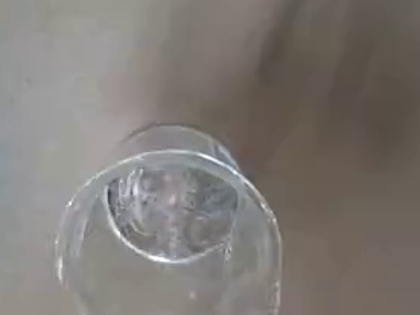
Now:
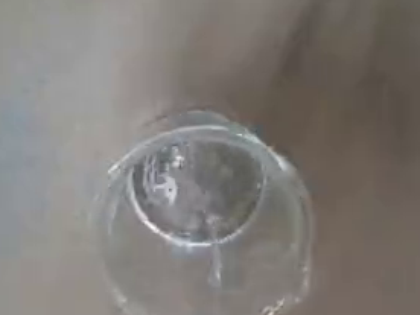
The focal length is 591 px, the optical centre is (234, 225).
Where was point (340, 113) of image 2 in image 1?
[316, 123]
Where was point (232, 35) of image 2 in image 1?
[204, 48]
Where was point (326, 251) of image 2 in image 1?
[307, 261]
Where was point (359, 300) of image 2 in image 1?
[342, 309]
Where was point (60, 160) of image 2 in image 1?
[35, 177]
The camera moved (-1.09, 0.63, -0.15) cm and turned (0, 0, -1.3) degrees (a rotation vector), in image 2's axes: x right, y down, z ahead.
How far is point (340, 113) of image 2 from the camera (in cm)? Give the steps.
In image 1: (316, 123)
Lens distortion: small
Without the rotation = (316, 123) rotated by (0, 0, 1.3) degrees = (318, 125)
Disparity in x = 318 - 340 = -22 px
Pixels from centre = 318 - 234 = 84 px
Depth = (focal length * move right - pixels from centre * move ahead) / disparity = (591 * (-1.09) - 84 * (-0.15)) / (-22) = (-644.19 - (-12.6)) / (-22) = -631.59 / (-22) = 28.7 cm
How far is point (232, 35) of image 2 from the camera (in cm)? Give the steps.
In image 1: (204, 48)
Lens distortion: small
Without the rotation = (204, 48) rotated by (0, 0, 1.3) degrees = (208, 47)
Disparity in x = 208 - 232 = -24 px
Pixels from centre = 208 - 234 = -26 px
Depth = (focal length * move right - pixels from centre * move ahead) / disparity = (591 * (-1.09) - (-26) * (-0.15)) / (-24) = (-644.19 - 3.9) / (-24) = -648.09 / (-24) = 27.0 cm
